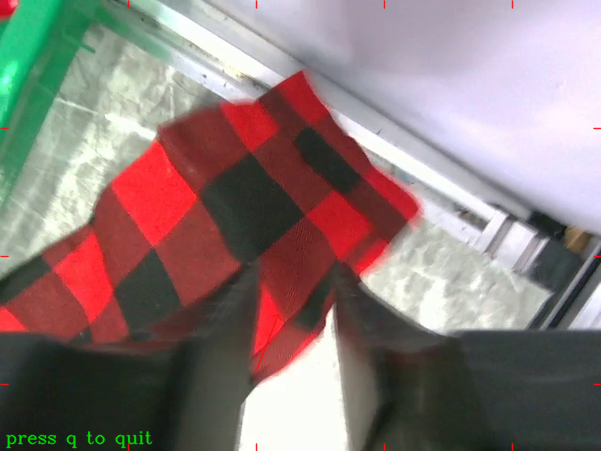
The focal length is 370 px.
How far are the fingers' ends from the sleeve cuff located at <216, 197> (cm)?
5.2 centimeters.
